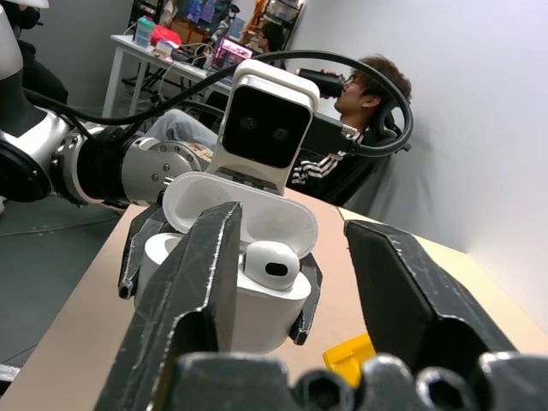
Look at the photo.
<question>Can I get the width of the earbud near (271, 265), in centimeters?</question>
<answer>1.9 cm</answer>
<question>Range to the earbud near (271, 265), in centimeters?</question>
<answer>11.0 cm</answer>
